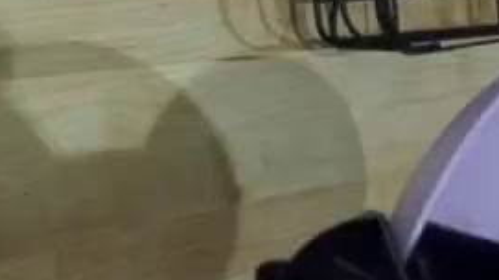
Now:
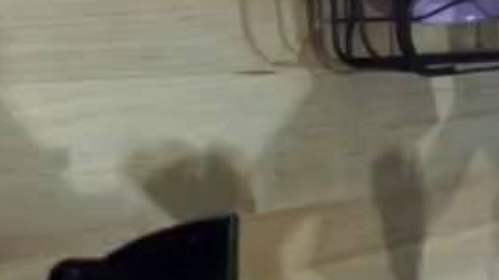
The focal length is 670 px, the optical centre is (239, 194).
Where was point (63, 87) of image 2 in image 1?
[36, 82]
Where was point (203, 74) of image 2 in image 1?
[182, 62]
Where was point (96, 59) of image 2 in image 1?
[69, 52]
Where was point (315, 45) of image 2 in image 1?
[297, 27]
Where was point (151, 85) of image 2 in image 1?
[128, 76]
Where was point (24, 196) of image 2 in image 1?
[1, 195]
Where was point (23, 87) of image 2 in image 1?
out of view
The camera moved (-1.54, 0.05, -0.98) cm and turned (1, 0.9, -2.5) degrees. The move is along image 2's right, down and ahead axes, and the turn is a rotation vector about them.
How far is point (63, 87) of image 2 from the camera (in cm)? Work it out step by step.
In image 1: (36, 82)
Lens distortion: small
Corrected for the turn = (36, 82) rotated by (-1, -0.9, 2.5) degrees = (30, 84)
Shift in x = 30 - 63 = -33 px
Pixels from centre = 30 - 239 = -209 px
Depth = (focal length * move right - pixels from centre * move ahead) / shift = (670 * (-1.54) - (-209) * (-0.98)) / (-33) = (-1031.8 - 204.82) / (-33) = -1236.62 / (-33) = 37.5 cm
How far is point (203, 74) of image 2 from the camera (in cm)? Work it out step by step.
In image 1: (182, 62)
Lens distortion: small
Corrected for the turn = (182, 62) rotated by (-1, -0.9, 2.5) degrees = (177, 71)
Shift in x = 177 - 203 = -26 px
Pixels from centre = 177 - 239 = -62 px
Depth = (focal length * move right - pixels from centre * move ahead) / shift = (670 * (-1.54) - (-62) * (-0.98)) / (-26) = (-1031.8 - 60.76) / (-26) = -1092.56 / (-26) = 42.0 cm
